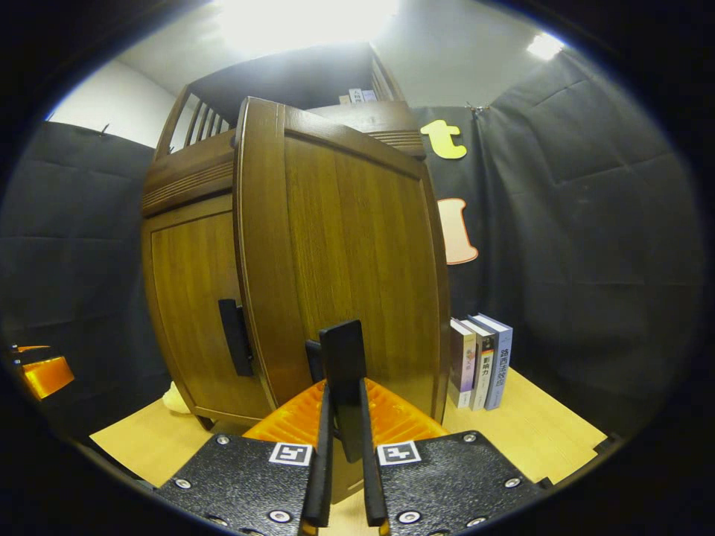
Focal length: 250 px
Report the point-to-point distance between point (519, 260) and point (334, 342). Measure in cm.
Answer: 84.9
Now determine: point (372, 112) or point (334, 342), which is farther from the camera?
Answer: point (372, 112)
How far is point (246, 145) from me, looking through this camera? Measure in cm.
Answer: 12.2
Give me the range from the camera to point (474, 247). Measure in cm.
Answer: 86.6
Does point (519, 260) sit beyond the 30cm mark from the camera? Return a boolean.
Answer: true
Which one is more distant from the lens: point (432, 132) or point (196, 269)?
Answer: point (432, 132)
How much distance lies between point (196, 269) and point (246, 145), point to point? Measure in cm.
Answer: 24.4
